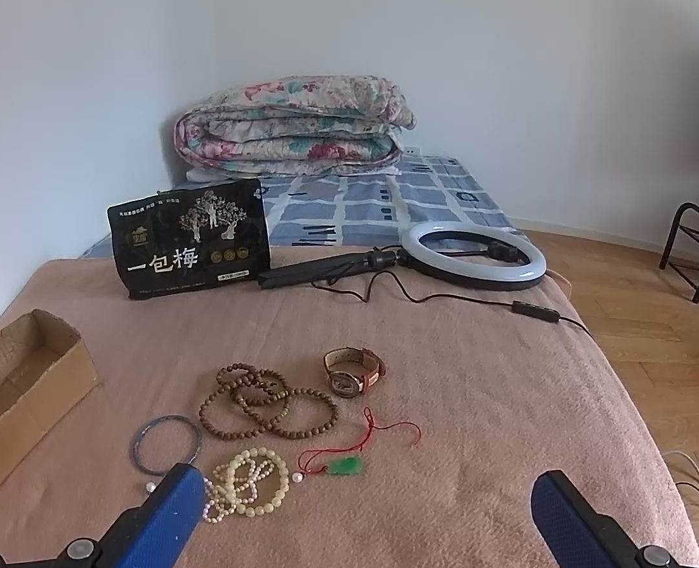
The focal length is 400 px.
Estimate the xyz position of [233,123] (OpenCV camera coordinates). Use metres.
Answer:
(-0.360, -0.513, 1.136)

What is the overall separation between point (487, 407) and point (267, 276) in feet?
1.122

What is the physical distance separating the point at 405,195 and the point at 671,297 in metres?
1.233

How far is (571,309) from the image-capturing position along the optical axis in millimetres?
537

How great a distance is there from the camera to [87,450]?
0.986 ft

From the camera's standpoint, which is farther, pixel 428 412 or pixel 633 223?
pixel 633 223

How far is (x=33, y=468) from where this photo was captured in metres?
0.273

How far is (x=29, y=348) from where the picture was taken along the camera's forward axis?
0.413 m

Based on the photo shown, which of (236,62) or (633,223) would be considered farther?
(633,223)

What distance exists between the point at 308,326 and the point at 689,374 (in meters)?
1.138

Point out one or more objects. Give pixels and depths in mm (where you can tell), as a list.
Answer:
- black snack bag [191, 239]: 544 mm
- wristwatch [354, 372]: 405 mm
- blue bangle [168, 443]

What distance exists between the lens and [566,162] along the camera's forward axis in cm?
156.1

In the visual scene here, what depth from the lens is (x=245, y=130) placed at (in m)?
1.149

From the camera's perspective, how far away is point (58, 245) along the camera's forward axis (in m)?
0.706

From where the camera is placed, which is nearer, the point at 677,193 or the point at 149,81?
the point at 149,81

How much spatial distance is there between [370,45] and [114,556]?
171.9 cm

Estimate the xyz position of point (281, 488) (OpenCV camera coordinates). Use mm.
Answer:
(-56, 158, 277)

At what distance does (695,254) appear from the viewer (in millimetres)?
1562
